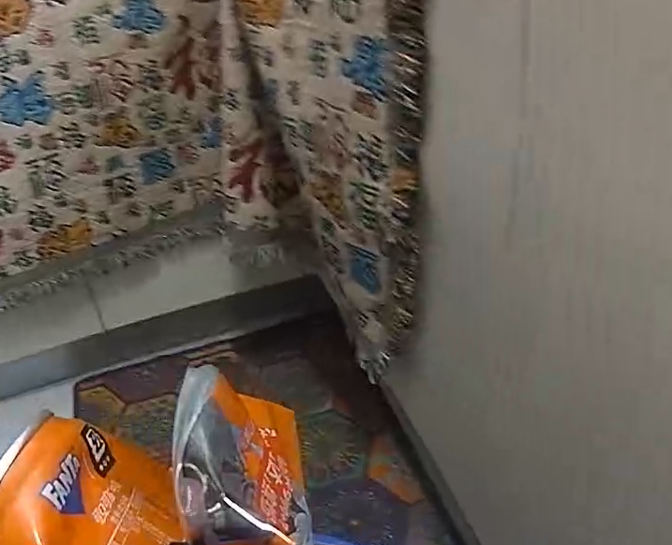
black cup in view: NO
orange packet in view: YES
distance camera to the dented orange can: 0.09 m
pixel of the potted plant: potted plant not visible
